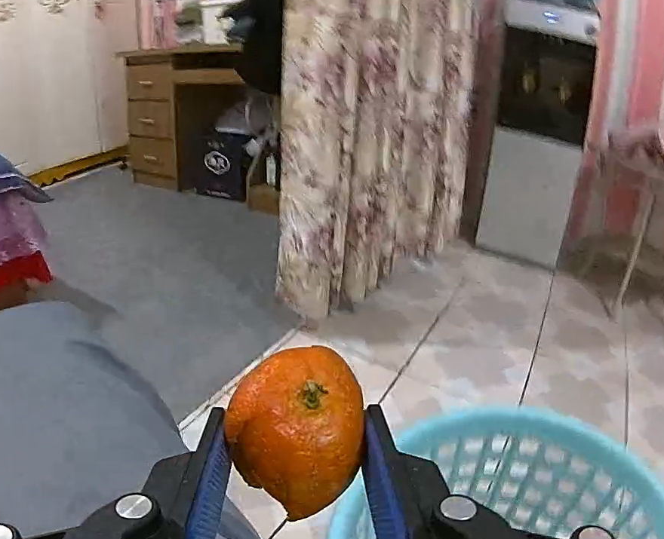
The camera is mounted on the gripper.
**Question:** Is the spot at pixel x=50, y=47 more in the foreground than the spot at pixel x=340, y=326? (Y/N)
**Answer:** N

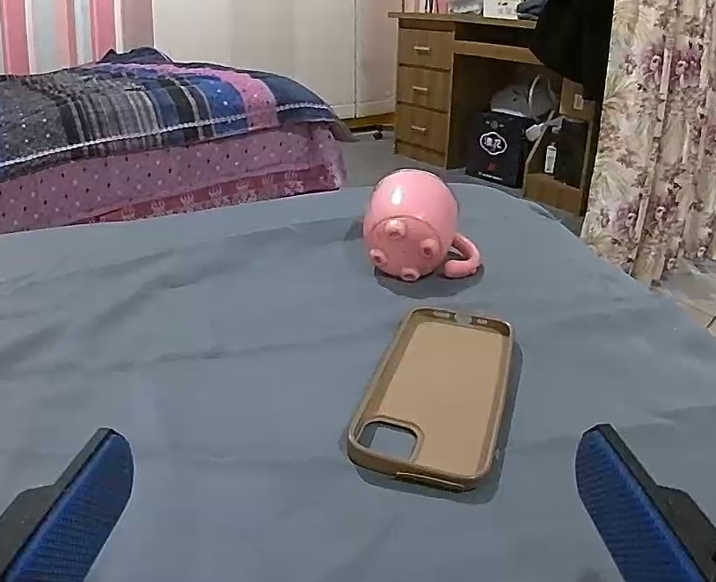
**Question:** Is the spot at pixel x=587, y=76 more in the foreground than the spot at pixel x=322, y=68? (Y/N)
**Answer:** Y

